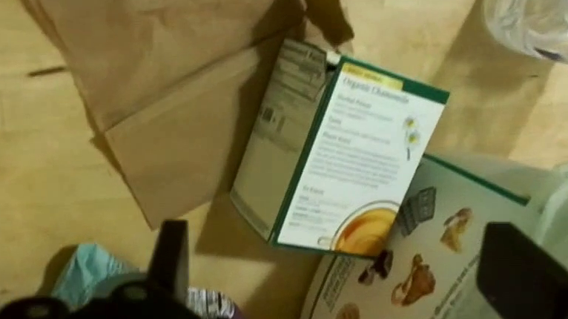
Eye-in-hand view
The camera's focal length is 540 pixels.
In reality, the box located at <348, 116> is 10 centimeters wide.
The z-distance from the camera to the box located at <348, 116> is 29 centimeters.
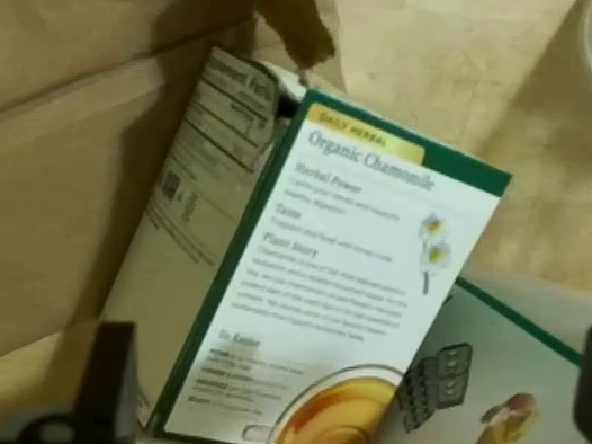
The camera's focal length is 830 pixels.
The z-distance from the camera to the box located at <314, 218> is 23 centimeters.
